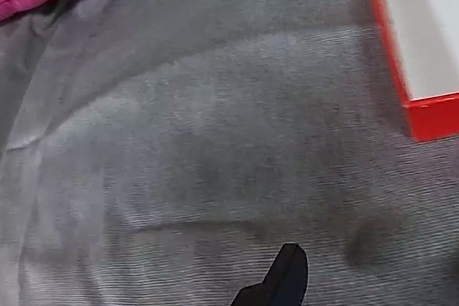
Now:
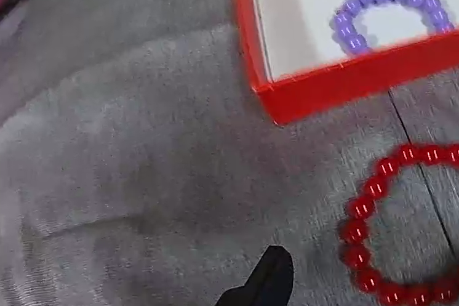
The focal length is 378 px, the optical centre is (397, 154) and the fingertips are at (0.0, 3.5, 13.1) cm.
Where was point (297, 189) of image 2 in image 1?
[438, 210]
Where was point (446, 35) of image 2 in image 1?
out of view
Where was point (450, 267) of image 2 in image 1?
out of view
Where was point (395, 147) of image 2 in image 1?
out of view
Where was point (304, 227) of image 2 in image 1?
[445, 250]
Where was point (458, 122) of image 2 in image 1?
out of view
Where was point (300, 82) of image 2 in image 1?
[453, 102]
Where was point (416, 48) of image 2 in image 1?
out of view
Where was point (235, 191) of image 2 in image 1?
[369, 206]
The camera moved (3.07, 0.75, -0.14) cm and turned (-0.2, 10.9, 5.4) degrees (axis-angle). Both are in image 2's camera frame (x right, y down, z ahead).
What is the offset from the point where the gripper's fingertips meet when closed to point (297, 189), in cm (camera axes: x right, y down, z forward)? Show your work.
In image 1: (438, 210)
Lens distortion: small
Corrected for the turn = (438, 210) rotated by (0.2, -10.9, -5.4) degrees = (371, 208)
Parallax in x = 371 - 297 = 74 px
Pixels from centre = 371 - 397 = -26 px
Depth = (focal length · move right - pixels from centre · move ahead) / parallax = (378 · 3.07 - (-26) · (-0.14)) / 74 = (1160.46 - 3.64) / 74 = 1156.82 / 74 = 15.6 cm
Right of the camera ≈ -4.3 cm
Down from the camera ≈ 1.5 cm
From the fingertips = (right, down, depth) - fingertips = (-4.3, 1.5, 15.6) - (0.0, 3.5, 13.1) = (-4.3, -2.0, 2.5) cm
Between the fingers? no
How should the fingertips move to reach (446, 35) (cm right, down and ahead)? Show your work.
In image 1: out of view, so can't triangulate
Estimated depth ≈ 14.8 cm
Right of the camera ≈ 2.0 cm
Down from the camera ≈ -4.8 cm
From the fingertips = (right, down, depth) - fingertips = (2.0, -4.8, 14.8) - (0.0, 3.5, 13.1) = (2.0, -8.3, 1.7) cm
Between the fingers? no
